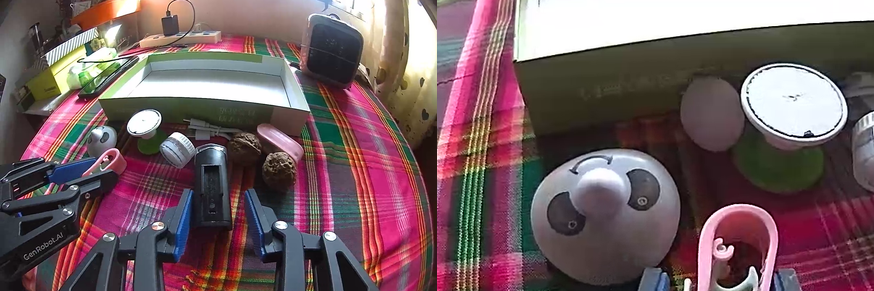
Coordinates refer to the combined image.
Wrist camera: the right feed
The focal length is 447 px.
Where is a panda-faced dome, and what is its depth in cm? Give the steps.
Pixel: (604, 213)
Edges: (532, 234), (680, 202)
Span in pixels = √((680 - 532)² + (234 - 202)²) = 151 px
True span ≈ 4.5 cm
Depth = focal length × true span / span in pixels = 447 × 4.5 / 151 = 13.3 cm
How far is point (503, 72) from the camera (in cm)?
17.9
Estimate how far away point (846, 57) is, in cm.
17.0
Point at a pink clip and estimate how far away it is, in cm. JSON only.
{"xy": [741, 257], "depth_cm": 13.1}
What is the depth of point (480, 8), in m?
0.213
